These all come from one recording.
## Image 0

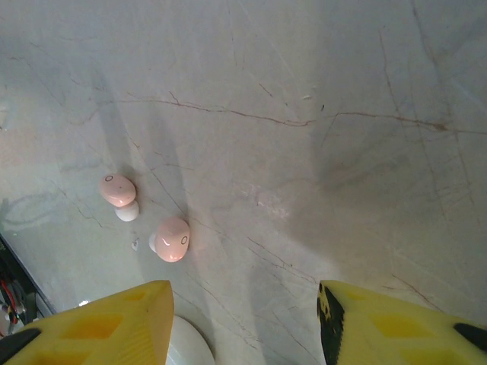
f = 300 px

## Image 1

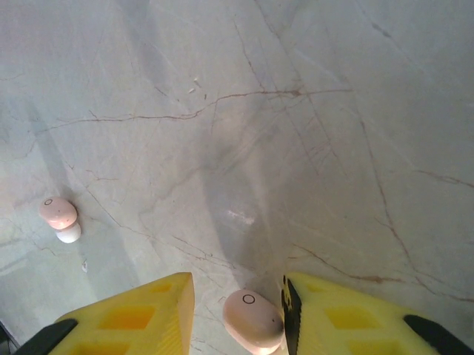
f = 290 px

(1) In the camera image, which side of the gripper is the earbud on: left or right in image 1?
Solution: left
